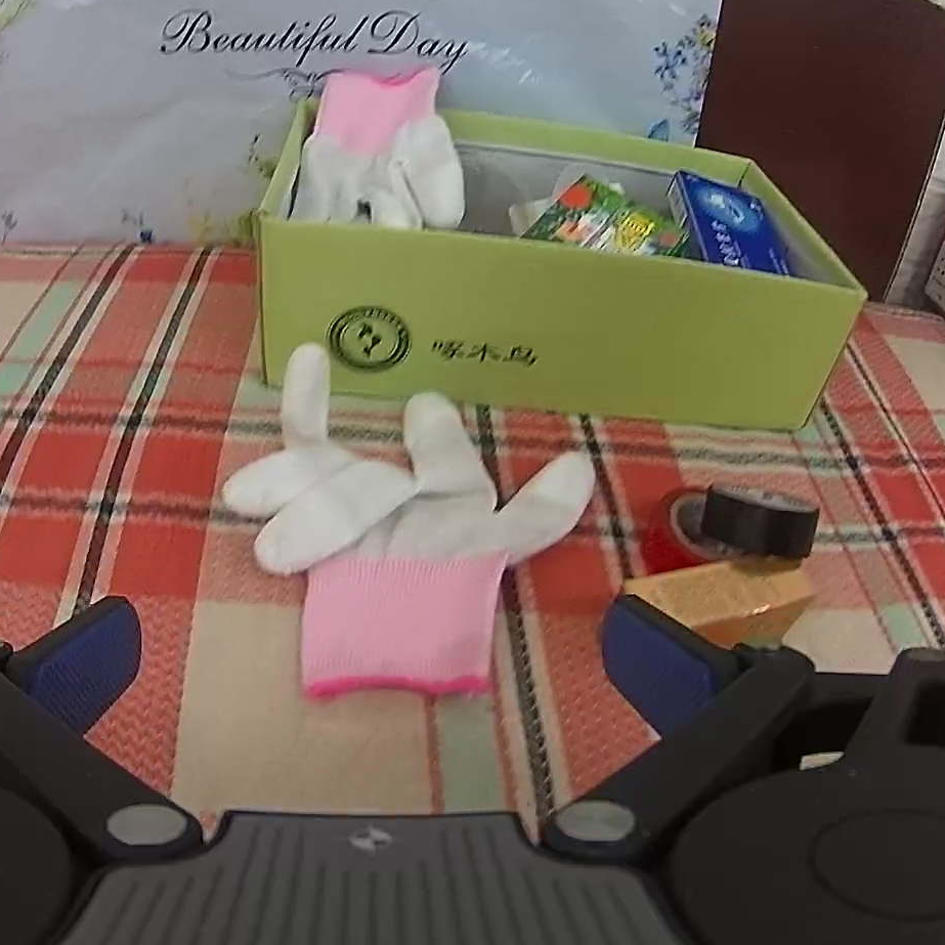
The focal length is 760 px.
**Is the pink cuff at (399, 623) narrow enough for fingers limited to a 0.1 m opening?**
yes

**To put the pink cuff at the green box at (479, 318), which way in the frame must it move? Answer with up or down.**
up

